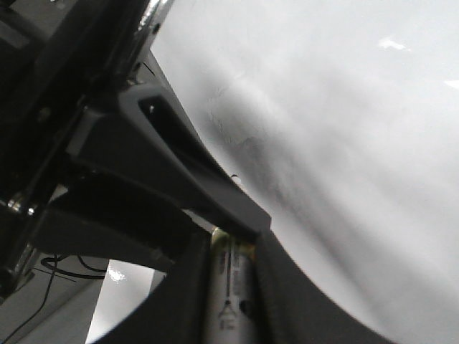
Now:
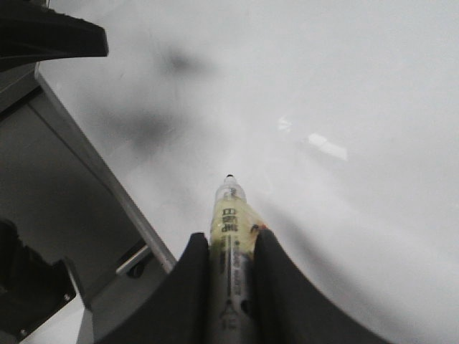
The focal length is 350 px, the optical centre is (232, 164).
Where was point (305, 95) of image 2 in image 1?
[419, 42]
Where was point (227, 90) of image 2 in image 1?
[311, 27]
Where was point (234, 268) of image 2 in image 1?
moved
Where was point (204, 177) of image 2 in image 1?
[275, 131]
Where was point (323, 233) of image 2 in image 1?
[417, 228]
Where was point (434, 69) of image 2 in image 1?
out of view
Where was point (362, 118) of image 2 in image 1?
out of view
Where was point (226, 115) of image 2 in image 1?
[307, 59]
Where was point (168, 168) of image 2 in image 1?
[238, 113]
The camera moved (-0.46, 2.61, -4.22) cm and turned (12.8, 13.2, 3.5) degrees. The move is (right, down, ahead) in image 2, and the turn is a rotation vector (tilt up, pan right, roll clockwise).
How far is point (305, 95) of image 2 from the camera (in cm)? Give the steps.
Match in image 1: (419, 42)
Lens distortion: small
Corrected for the turn = (419, 42) rotated by (-12.8, -13.2, -3.5) degrees = (314, 124)
Disparity in y = 124 − 95 = 29 px
Pixels from centre = 124 − 164 = -40 px
Depth = (focal length × move down − pixels from centre × move ahead) ÷ disparity = (350 × 2.61 − (-40) × (-4.22)) ÷ 29 = (913.5 − 168.8) ÷ 29 = 744.7 ÷ 29 = 25.7 cm
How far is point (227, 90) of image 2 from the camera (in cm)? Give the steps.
Match in image 1: (311, 27)
Lens distortion: small
Corrected for the turn = (311, 27) rotated by (-12.8, -13.2, -3.5) degrees = (221, 112)
Disparity in y = 112 − 90 = 22 px
Pixels from centre = 112 − 164 = -52 px
Depth = (focal length × move down − pixels from centre × move ahead) ÷ disparity = (350 × 2.61 − (-52) × (-4.22)) ÷ 22 = (913.5 − 219.44) ÷ 22 = 694.06 ÷ 22 = 31.5 cm
